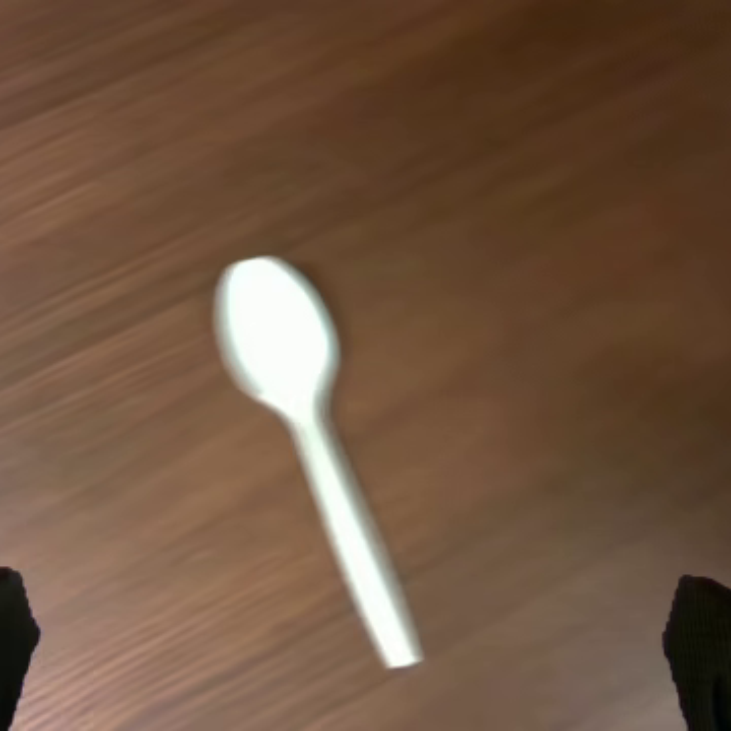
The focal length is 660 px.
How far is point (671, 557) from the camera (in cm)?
25.4
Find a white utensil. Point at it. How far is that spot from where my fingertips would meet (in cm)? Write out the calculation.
Where the fingertips would meet: at (345, 605), depth ~ 9.5 cm
White utensil: at (279, 346), depth ~ 26.3 cm
Ahead = object depth - fingertip depth = 26.3 - 9.5 = 16.8 cm
Right of the fingertips ~ -2.7 cm
Down from the fingertips ~ -4.2 cm
Total distance = sqrt(ahead**2 + right**2 + down**2) = sqrt(16.8**2 + (-2.7)**2 + (-4.2)**2) = 17.5 cm
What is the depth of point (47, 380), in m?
0.274
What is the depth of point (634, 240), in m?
0.288
